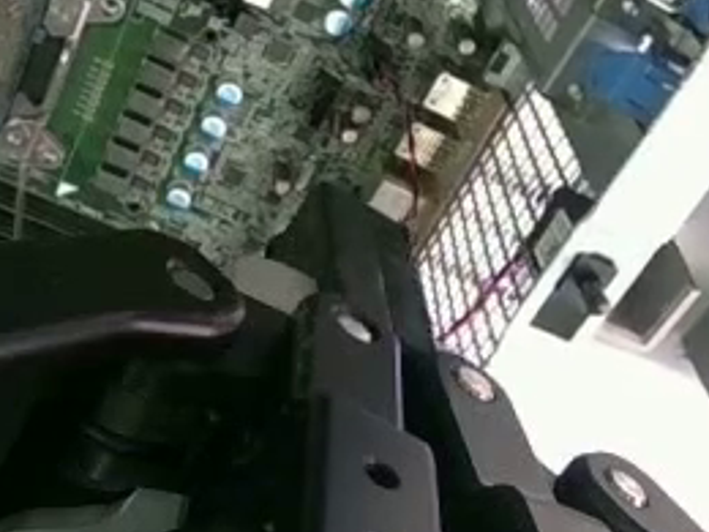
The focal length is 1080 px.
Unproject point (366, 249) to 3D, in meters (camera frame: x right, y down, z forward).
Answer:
(0.001, -0.002, 0.147)

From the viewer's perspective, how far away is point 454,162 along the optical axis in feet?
1.115

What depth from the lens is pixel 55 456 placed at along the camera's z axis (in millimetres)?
103

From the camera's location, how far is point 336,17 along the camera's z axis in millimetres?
330

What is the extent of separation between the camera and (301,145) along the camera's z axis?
0.361 metres

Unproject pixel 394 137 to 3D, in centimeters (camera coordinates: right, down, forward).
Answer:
(1.2, -4.1, 35.1)

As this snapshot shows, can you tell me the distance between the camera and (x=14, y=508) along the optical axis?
0.100 metres

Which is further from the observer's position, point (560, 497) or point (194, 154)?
point (194, 154)

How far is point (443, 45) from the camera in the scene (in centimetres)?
34.1

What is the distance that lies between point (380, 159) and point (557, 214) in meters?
0.133

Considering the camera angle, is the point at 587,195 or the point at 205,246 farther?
the point at 205,246

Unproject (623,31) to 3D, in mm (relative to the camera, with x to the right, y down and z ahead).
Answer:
(55, -49, 230)

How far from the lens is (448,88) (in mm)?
336

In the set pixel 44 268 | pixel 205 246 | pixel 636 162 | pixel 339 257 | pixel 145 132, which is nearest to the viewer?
pixel 44 268

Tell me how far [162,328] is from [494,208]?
0.659 ft

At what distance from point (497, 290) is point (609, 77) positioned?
0.054 m

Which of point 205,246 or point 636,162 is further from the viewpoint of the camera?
point 205,246

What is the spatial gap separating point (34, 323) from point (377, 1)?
0.262 meters

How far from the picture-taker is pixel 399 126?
350 mm

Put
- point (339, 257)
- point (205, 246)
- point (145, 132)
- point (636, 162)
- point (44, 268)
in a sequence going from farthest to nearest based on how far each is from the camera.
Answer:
point (205, 246), point (145, 132), point (636, 162), point (339, 257), point (44, 268)

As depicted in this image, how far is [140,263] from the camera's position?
0.109m

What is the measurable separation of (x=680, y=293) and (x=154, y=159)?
0.181m

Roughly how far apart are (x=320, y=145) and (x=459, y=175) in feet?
0.176
